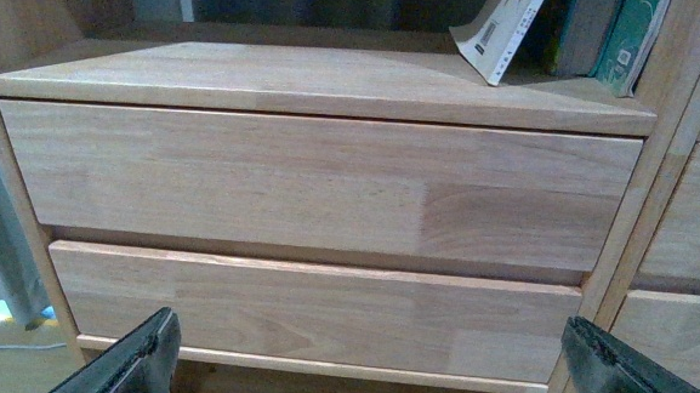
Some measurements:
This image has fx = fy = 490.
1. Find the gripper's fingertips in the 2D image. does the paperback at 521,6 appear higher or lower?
higher
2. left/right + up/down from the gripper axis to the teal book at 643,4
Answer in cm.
right 24.1, up 3.4
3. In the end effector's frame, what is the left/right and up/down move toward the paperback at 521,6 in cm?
right 15.3, up 2.9
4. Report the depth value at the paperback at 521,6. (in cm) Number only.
39.9
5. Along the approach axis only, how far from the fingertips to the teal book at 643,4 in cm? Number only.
33.7
